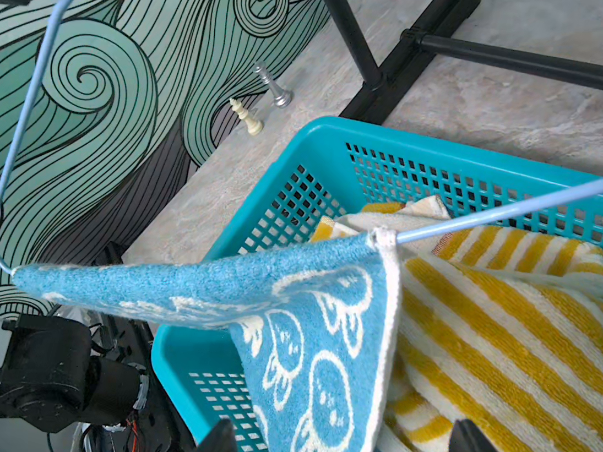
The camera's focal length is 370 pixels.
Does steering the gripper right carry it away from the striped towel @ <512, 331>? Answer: no
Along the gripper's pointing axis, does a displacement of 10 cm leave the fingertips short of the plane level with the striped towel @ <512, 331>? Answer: no
